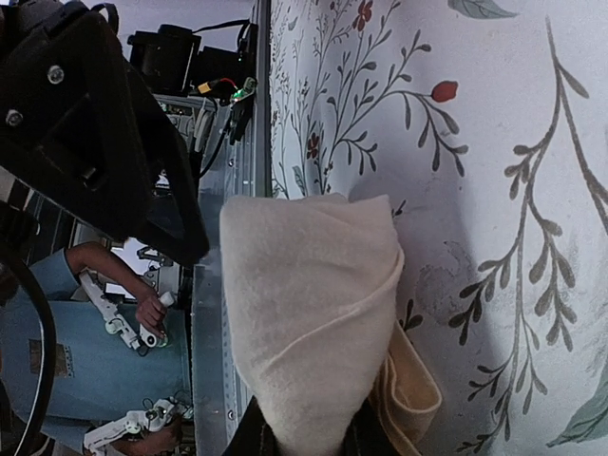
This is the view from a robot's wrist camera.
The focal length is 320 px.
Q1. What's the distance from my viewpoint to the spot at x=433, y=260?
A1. Maybe 0.089 meters.

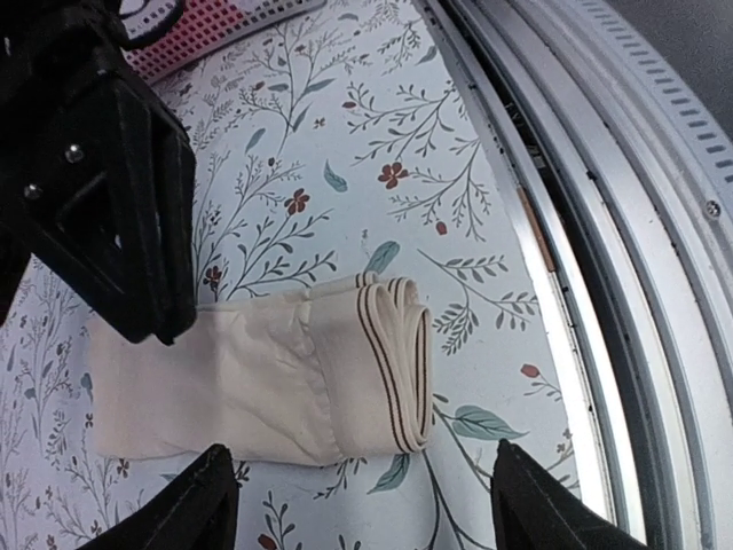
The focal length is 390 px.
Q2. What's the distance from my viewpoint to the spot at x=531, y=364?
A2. Maybe 0.163 meters.

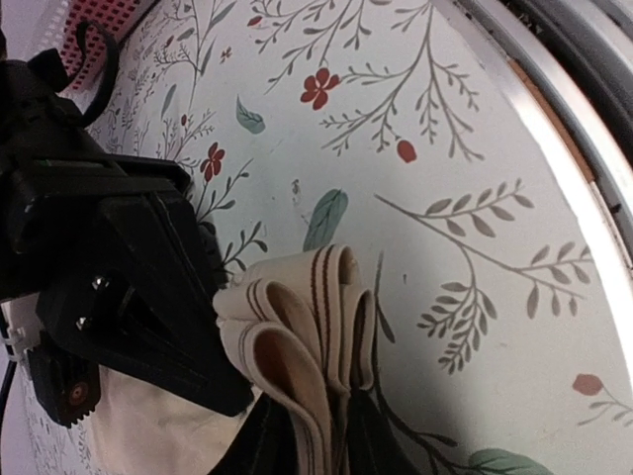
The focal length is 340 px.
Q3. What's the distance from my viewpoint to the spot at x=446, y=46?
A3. Maybe 0.100 meters.

